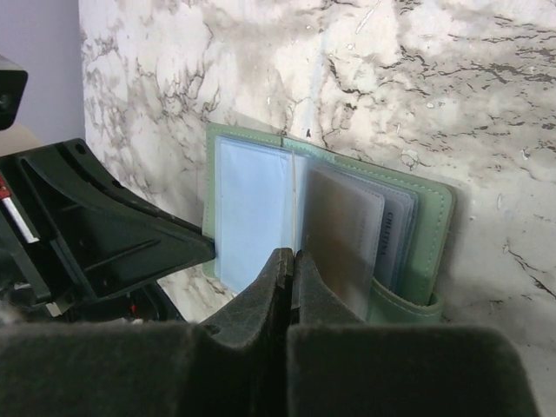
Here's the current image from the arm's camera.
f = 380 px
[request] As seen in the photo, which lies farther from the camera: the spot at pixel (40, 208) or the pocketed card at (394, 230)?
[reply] spot at pixel (40, 208)
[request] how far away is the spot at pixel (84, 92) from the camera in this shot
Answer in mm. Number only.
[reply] 575
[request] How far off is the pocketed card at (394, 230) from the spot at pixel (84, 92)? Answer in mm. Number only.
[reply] 573
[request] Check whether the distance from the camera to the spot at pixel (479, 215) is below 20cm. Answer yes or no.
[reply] Yes
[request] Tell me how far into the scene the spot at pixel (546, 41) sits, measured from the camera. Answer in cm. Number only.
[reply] 10.3
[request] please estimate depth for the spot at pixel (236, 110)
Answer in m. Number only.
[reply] 0.244
